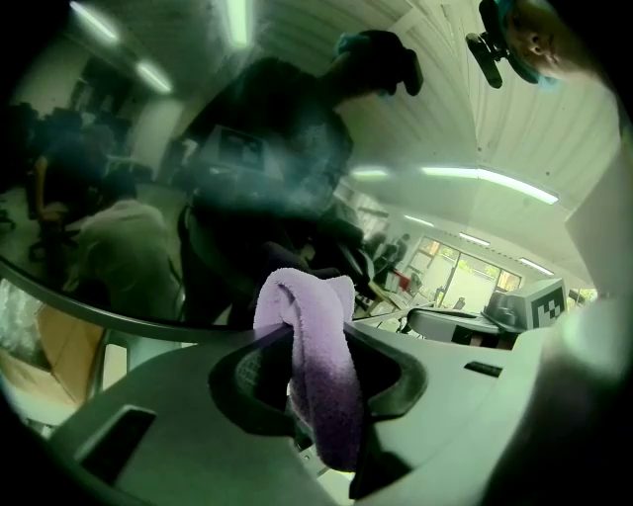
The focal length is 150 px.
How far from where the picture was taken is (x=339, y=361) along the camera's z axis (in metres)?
0.067

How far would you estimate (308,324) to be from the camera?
72mm

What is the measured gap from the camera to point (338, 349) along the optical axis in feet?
0.224

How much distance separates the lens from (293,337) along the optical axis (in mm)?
77

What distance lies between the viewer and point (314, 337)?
69mm
